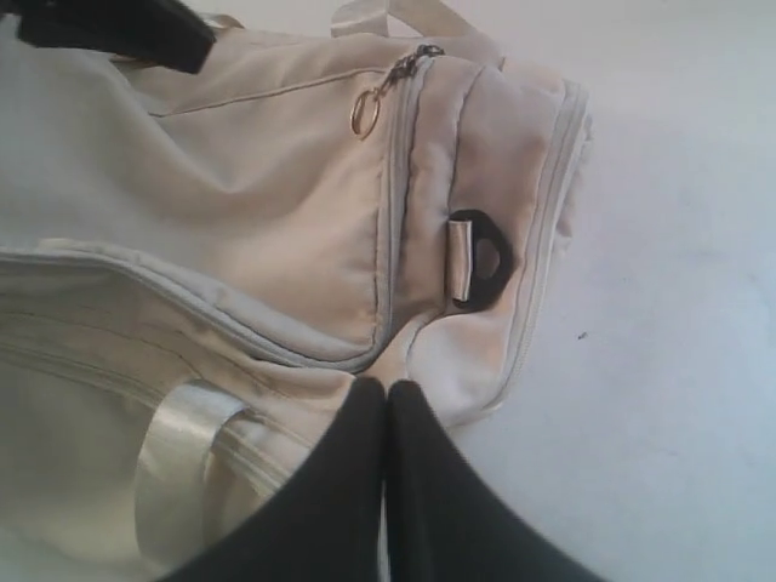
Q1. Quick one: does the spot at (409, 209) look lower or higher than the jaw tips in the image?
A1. higher

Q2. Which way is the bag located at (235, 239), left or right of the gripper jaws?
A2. left

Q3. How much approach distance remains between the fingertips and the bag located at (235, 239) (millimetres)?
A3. 211

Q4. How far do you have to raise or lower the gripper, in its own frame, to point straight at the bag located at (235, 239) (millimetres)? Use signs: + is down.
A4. 30

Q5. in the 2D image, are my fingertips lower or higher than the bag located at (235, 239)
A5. lower

